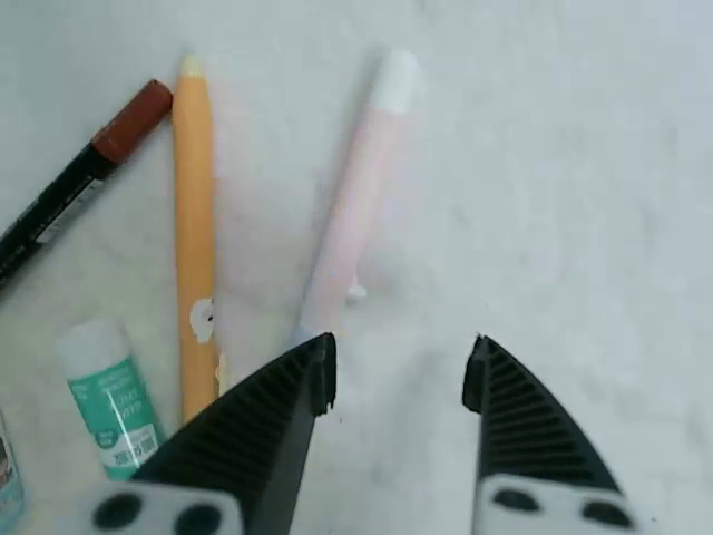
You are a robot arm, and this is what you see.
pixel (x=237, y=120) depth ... 169 millimetres
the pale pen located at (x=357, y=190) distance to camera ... 171 millimetres
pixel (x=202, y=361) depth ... 184 millimetres
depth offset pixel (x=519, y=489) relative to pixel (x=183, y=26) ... -87 millimetres
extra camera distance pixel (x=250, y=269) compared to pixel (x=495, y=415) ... 79 millimetres
